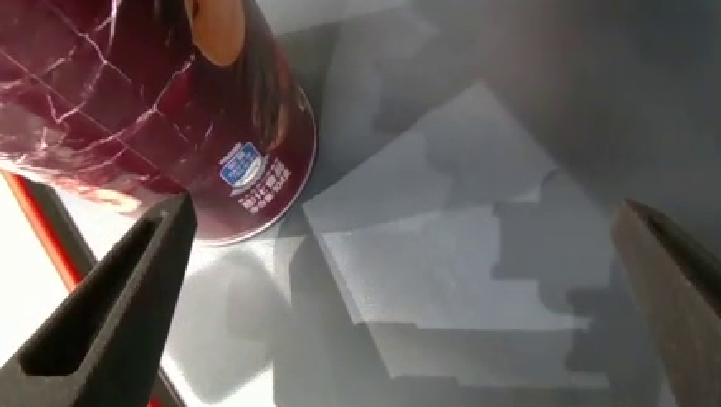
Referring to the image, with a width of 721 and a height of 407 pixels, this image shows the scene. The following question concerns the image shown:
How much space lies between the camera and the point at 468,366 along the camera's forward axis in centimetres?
16.5

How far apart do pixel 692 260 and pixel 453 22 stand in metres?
0.13

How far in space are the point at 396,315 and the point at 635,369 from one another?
75mm

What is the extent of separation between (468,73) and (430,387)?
0.359ft

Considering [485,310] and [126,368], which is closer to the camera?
[126,368]

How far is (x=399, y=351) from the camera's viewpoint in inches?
6.62

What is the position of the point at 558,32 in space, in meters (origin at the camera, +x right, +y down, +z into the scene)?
(0.072, -0.062, 0.198)

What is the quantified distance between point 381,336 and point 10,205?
14.1cm

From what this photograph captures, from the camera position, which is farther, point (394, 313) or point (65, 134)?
point (394, 313)

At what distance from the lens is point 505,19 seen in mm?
201

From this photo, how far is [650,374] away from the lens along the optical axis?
0.16 m

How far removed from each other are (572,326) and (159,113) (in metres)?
0.13

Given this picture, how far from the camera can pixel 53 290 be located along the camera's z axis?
18.5 centimetres

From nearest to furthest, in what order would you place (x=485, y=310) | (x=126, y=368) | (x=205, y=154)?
1. (x=126, y=368)
2. (x=205, y=154)
3. (x=485, y=310)

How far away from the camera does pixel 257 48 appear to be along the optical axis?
131 millimetres

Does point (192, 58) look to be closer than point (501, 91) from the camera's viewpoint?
Yes

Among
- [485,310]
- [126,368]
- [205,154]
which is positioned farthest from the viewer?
[485,310]

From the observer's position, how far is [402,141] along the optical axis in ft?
0.62

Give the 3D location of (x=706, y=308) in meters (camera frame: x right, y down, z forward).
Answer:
(0.058, 0.017, 0.088)

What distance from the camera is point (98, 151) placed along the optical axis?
0.336 ft

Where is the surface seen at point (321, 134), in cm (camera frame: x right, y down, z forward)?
(-1.4, -2.4, 19.3)

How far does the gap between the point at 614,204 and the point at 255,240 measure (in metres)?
0.12

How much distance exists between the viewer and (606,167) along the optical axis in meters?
0.18
